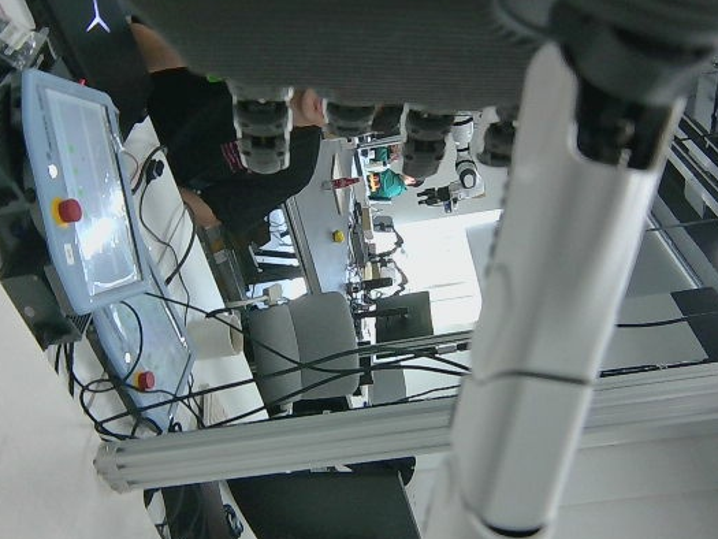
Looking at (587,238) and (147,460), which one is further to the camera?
(147,460)

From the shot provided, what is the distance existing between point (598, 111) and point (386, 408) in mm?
635

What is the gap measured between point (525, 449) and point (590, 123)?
0.102 m

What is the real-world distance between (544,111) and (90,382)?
3.035 feet

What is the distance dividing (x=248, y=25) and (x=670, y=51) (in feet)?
0.247

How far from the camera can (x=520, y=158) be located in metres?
0.163

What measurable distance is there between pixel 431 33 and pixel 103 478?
0.817m

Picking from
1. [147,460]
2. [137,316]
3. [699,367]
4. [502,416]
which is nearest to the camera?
[502,416]

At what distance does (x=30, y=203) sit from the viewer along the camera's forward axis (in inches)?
29.43

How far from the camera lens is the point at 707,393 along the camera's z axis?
2.281ft

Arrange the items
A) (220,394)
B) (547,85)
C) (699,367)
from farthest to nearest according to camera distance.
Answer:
(220,394)
(699,367)
(547,85)

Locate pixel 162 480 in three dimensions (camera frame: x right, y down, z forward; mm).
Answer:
(-241, 259, 781)

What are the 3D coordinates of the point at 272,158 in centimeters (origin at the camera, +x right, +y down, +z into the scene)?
(-3.5, -4.6, 26.0)

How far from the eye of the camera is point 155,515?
99.5cm

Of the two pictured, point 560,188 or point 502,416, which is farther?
point 502,416

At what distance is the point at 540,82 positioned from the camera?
14.7 cm

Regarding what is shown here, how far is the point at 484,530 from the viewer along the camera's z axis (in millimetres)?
213

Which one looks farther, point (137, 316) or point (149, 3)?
point (137, 316)

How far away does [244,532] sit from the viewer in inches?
54.22

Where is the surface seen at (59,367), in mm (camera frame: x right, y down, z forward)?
(-412, 135, 877)

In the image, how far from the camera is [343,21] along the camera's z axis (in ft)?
0.338

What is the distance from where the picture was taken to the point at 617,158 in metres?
0.149

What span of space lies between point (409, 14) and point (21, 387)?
699mm
